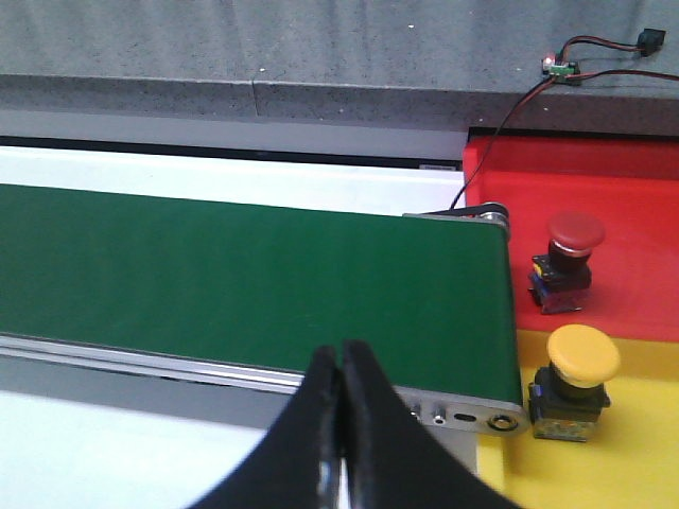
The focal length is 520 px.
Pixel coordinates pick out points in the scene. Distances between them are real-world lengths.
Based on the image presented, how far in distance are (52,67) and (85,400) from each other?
15.21 inches

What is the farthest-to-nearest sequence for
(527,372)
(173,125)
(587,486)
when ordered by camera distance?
(173,125) → (527,372) → (587,486)

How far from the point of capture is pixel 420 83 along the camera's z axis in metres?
0.51

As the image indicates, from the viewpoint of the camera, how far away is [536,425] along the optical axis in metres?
0.33

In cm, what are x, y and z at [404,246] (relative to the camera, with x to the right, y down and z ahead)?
(4.9, 0.3, 37.4)

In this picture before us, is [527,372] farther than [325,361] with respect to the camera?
Yes

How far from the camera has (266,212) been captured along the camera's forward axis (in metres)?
0.41

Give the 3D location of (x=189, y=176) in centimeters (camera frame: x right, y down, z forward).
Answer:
(-16.3, -7.3, 58.0)

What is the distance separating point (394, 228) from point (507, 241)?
3.23 inches

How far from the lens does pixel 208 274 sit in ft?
1.19

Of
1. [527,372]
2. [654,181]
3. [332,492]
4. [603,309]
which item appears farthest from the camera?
[654,181]

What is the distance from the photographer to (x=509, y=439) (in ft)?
1.10

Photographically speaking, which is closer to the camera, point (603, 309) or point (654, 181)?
point (603, 309)

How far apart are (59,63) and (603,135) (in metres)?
0.58

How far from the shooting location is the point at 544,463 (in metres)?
0.32

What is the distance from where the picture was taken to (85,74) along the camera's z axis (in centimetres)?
55.7

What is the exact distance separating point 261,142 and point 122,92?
0.15 m

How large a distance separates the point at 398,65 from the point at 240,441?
395mm

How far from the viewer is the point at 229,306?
33.8 cm

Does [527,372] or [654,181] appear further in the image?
[654,181]

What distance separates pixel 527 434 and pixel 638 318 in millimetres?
140

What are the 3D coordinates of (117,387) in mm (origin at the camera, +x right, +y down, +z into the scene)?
(-158, 105, 379)

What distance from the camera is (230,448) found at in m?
0.34
